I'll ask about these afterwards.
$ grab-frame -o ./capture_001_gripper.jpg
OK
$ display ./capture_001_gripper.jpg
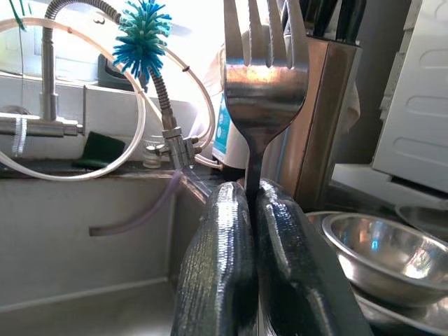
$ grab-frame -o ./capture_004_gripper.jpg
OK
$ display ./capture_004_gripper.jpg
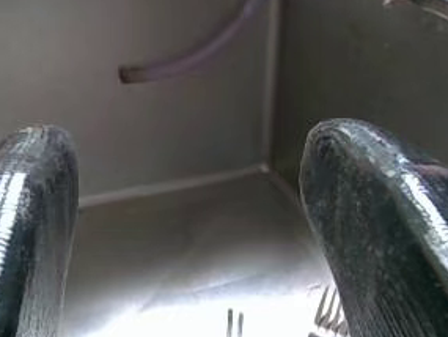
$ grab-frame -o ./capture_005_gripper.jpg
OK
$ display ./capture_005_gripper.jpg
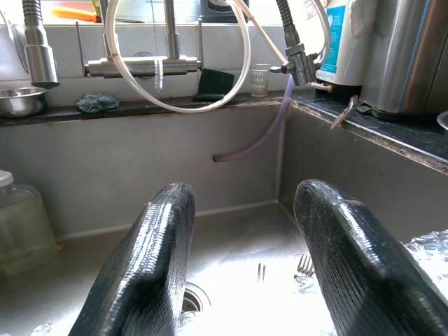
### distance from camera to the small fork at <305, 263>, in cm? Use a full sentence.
The small fork at <305, 263> sits 46 cm from the camera.

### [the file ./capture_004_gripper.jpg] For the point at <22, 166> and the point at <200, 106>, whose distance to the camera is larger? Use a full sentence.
Depth comparison of the point at <22, 166> and the point at <200, 106>: the farther is the point at <200, 106>.

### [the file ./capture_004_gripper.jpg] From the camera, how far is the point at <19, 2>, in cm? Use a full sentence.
The point at <19, 2> sits 46 cm from the camera.

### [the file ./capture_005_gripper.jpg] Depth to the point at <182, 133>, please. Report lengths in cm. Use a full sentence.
From the lens, the point at <182, 133> is about 51 cm away.

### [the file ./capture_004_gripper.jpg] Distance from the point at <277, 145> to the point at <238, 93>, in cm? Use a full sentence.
From the point at <238, 93> to the point at <277, 145> it is 6 cm.

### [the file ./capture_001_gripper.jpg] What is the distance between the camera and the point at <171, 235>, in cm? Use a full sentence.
The picture puts the point at <171, 235> at a depth of 53 cm.

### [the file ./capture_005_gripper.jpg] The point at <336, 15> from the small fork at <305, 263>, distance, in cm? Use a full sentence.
The distance of the point at <336, 15> from the small fork at <305, 263> is about 41 cm.

